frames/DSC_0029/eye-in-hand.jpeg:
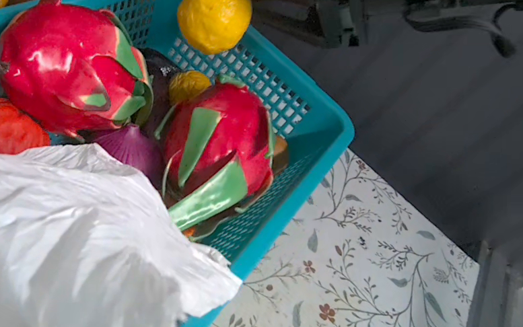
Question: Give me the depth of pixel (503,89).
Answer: 638 mm

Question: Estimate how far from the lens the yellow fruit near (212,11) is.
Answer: 346 mm

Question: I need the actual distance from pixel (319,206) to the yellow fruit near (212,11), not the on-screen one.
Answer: 288 mm

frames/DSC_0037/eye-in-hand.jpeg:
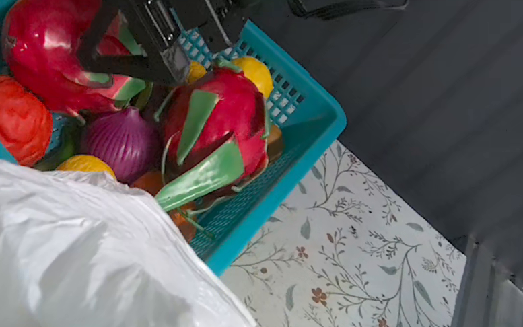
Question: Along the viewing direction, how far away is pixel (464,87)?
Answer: 666 mm

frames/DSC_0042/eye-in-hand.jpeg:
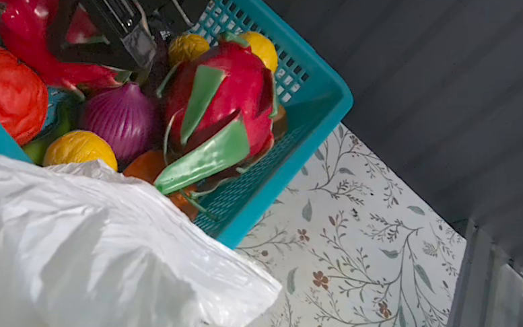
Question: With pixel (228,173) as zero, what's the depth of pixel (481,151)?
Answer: 341 mm

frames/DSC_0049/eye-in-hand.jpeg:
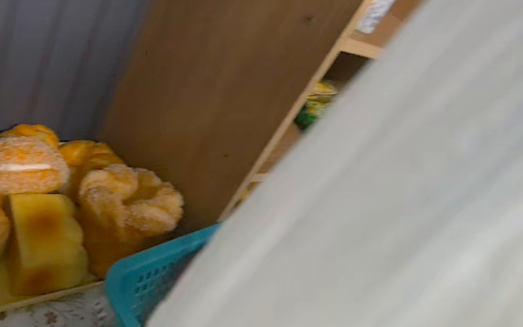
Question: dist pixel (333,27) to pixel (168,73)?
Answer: 221 mm

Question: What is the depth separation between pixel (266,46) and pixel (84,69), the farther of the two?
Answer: 99 mm

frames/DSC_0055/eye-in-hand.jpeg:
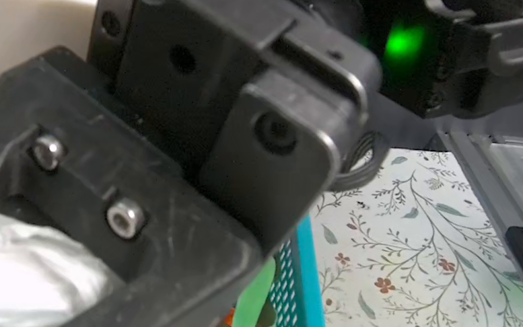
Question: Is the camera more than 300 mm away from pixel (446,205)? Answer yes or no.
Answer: yes

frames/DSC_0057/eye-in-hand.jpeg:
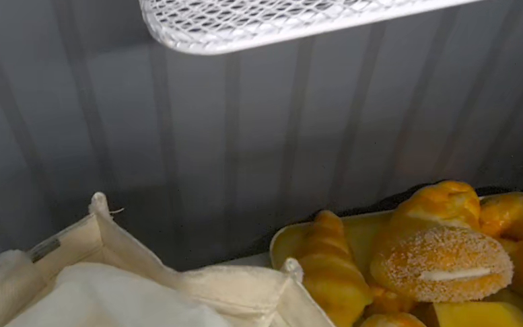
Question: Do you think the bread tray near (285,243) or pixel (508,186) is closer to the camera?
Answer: the bread tray near (285,243)

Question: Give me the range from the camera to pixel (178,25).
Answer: 165 mm

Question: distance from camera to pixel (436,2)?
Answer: 191 mm

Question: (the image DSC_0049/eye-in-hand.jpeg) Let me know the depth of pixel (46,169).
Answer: 444 mm

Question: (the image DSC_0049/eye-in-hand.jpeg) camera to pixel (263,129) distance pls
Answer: 464 mm

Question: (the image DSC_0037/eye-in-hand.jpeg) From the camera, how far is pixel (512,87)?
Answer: 647 mm

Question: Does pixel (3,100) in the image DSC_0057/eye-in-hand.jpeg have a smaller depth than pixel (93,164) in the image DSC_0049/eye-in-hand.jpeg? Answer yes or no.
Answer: yes

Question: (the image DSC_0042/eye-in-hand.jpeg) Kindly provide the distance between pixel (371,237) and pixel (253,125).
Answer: 265 mm

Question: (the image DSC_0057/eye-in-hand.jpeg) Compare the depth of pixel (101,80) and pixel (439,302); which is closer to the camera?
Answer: pixel (101,80)

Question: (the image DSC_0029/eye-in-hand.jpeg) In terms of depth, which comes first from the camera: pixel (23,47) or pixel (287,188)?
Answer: pixel (23,47)

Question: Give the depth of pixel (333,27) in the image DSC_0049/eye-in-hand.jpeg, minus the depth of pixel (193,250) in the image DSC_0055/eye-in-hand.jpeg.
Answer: 335 mm

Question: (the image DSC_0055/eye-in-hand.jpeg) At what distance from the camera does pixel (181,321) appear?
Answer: 79 mm

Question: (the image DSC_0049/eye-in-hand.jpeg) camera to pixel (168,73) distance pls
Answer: 553 mm

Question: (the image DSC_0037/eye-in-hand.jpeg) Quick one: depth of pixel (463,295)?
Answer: 634 mm

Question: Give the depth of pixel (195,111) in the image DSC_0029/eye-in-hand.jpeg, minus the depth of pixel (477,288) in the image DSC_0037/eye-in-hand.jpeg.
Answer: -299 mm

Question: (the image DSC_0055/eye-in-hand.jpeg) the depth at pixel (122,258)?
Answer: 86 mm

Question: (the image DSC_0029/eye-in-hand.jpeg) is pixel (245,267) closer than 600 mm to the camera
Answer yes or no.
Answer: yes

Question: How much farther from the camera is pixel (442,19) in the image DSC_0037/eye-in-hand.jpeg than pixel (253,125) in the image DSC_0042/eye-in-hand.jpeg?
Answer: 286 mm

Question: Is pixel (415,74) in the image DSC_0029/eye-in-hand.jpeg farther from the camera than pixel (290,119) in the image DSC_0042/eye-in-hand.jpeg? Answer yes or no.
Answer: yes

